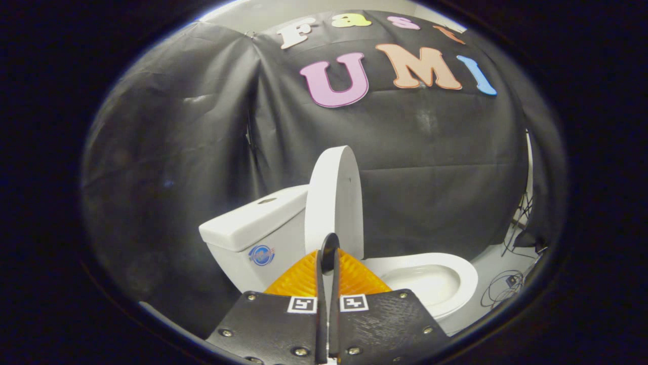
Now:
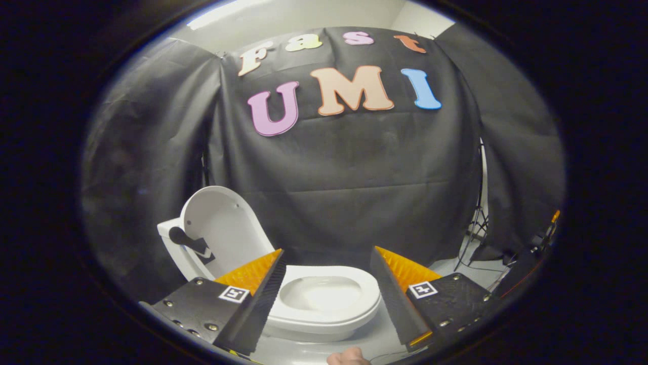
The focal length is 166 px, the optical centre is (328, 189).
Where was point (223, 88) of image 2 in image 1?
[263, 62]
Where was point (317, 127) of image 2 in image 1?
[390, 100]
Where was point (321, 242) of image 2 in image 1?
[395, 227]
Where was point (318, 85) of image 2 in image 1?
[387, 58]
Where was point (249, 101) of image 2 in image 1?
[302, 72]
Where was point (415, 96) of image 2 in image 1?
[475, 81]
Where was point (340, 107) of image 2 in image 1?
[415, 82]
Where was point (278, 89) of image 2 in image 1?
[339, 59]
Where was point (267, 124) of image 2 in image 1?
[330, 94]
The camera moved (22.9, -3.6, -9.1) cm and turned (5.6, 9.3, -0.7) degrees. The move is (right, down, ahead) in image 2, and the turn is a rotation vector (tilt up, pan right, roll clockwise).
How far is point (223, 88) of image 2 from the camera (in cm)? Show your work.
Match in image 1: (263, 62)
Lens distortion: too large to triangulate
Estimated depth ≈ 74.1 cm
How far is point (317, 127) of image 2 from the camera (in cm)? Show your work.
Match in image 1: (390, 100)
Lens distortion: too large to triangulate
Estimated depth ≈ 72.9 cm
